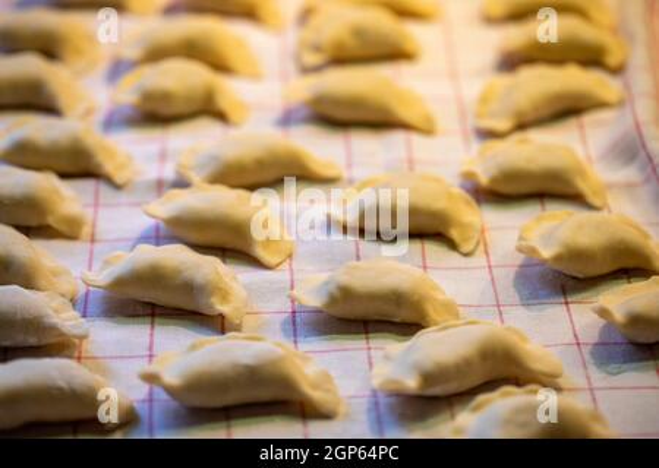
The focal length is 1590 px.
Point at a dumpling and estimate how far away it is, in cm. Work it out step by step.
Pixel: (243, 375)
Edges: (144, 369), (336, 386)
Size in the image = √((336 − 144)² + (386 − 369)²) = 193 px
True size ≈ 7.5 cm
Distance from the camera = focal length × true size / size in the image = 1590 × 7.5 / 193 = 61.8 cm
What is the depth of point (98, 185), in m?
0.734
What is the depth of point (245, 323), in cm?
65.8
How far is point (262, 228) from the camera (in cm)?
68.9
